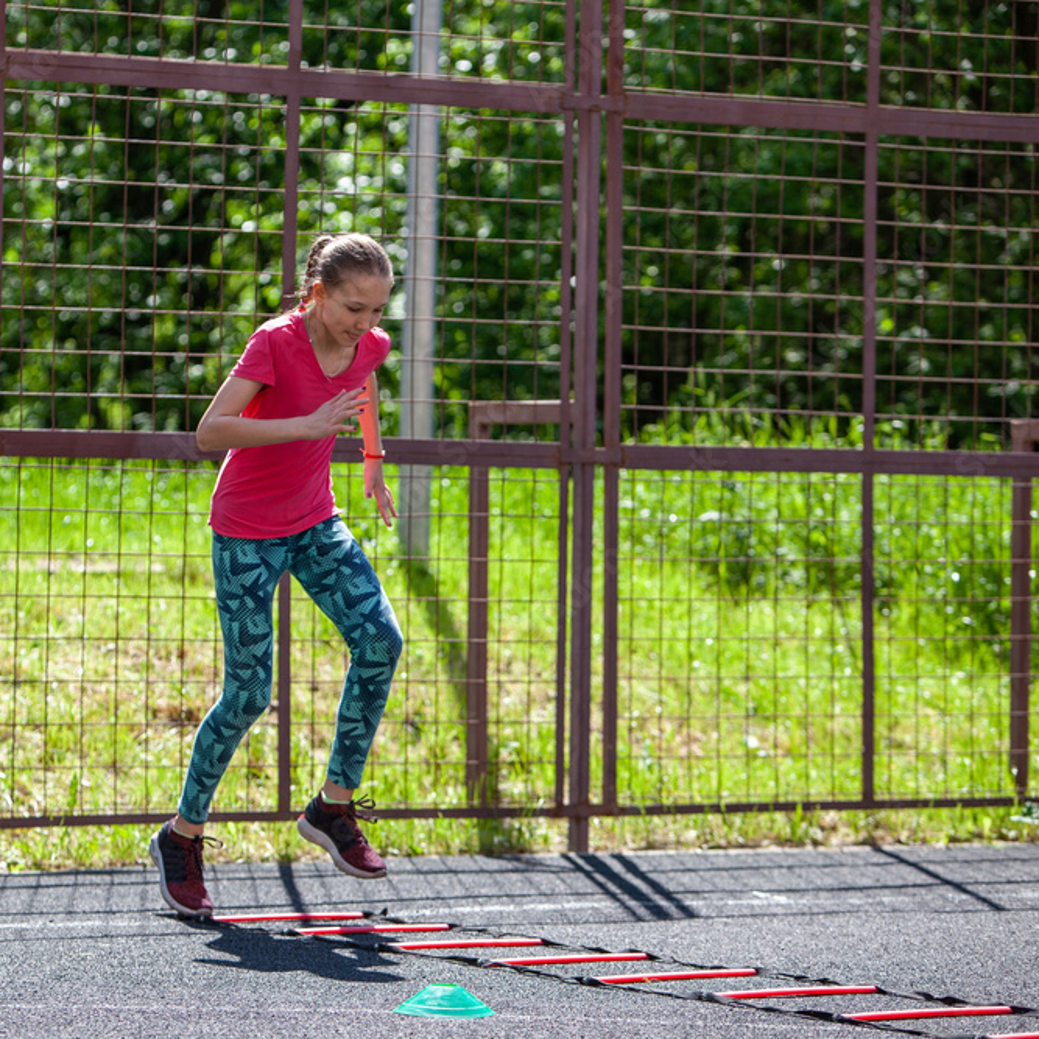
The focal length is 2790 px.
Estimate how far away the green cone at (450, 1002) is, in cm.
687.1
